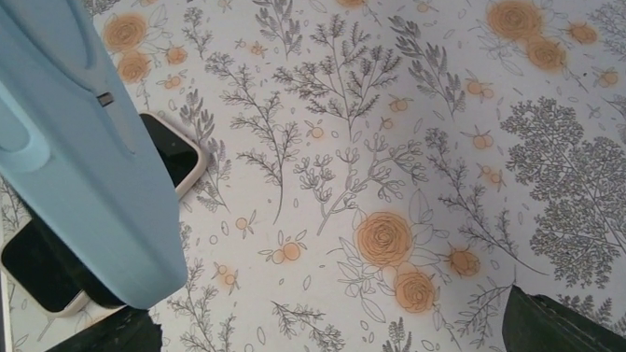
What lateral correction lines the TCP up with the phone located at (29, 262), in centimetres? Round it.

Left: 22 centimetres.

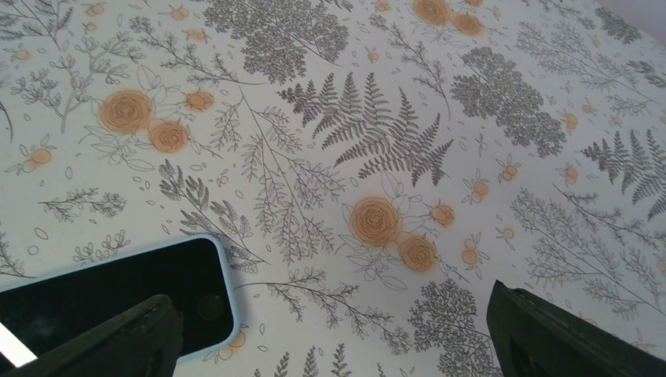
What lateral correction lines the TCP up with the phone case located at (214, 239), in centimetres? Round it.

Left: 9 centimetres.

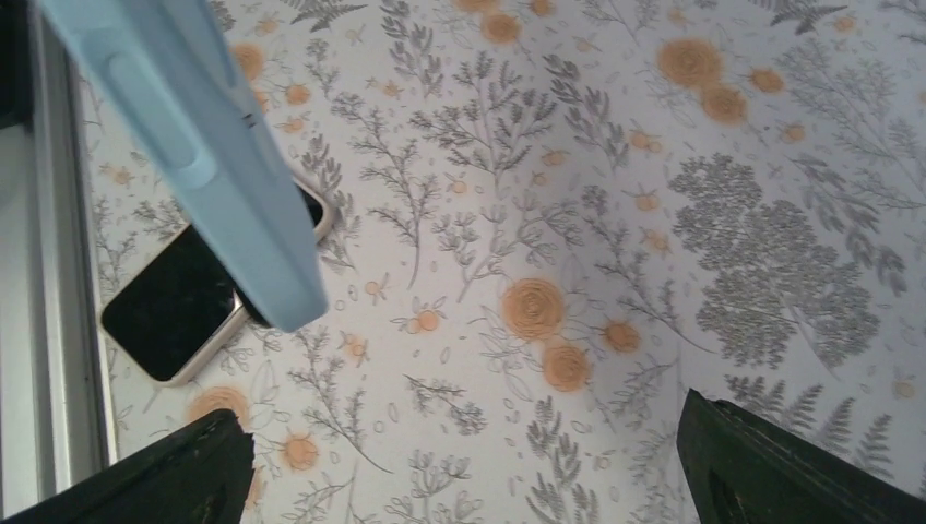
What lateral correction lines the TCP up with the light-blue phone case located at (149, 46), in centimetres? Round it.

Left: 5 centimetres.

